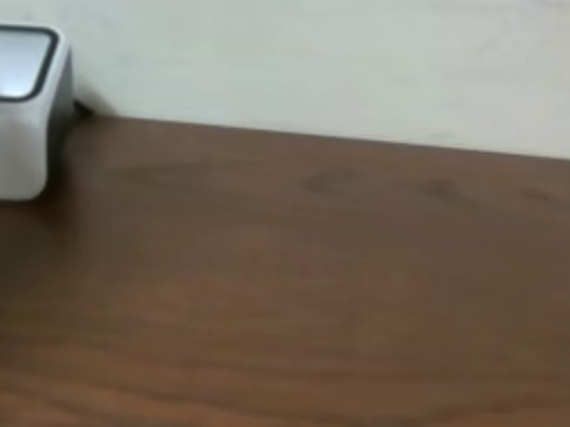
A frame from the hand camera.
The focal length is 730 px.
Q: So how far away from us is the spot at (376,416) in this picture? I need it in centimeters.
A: 33.9 cm
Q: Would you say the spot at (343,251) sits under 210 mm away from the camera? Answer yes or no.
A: No
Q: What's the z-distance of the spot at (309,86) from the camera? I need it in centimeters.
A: 60.4 cm
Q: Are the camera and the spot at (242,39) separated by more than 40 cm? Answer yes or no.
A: Yes
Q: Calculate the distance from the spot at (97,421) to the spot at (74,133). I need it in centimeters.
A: 32.3 cm
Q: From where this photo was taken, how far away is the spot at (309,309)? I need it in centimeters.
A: 40.7 cm
